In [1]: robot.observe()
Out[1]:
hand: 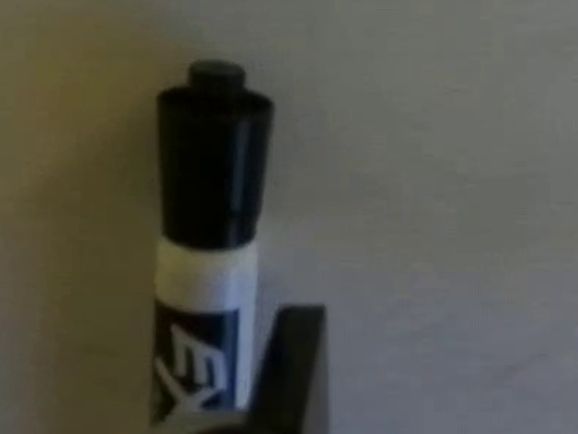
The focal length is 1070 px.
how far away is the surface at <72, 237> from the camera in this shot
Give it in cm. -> 19.0 cm
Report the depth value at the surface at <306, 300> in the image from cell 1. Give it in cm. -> 19.4 cm
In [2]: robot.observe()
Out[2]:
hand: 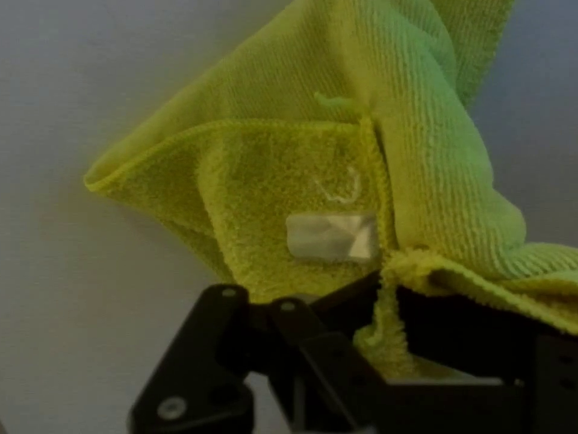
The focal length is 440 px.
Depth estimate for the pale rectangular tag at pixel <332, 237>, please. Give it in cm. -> 18.0 cm
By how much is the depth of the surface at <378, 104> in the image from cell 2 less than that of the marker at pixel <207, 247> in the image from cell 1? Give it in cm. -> 2.7 cm
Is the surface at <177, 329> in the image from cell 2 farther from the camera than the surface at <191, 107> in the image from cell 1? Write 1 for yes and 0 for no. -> 1
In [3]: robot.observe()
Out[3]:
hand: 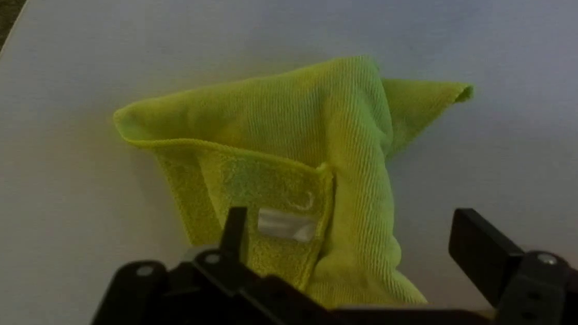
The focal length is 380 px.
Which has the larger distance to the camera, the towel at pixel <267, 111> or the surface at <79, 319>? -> the surface at <79, 319>
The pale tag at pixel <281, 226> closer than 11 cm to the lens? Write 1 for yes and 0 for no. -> 0
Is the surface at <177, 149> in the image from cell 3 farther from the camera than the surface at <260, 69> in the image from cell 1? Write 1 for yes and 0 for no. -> 1
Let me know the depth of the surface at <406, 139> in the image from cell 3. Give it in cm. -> 25.9 cm
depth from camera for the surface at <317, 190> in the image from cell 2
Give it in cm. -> 18.4 cm
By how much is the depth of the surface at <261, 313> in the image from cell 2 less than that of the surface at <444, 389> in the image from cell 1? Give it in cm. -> 8.1 cm
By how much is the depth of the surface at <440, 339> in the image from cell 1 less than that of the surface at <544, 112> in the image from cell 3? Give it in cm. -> 5.2 cm
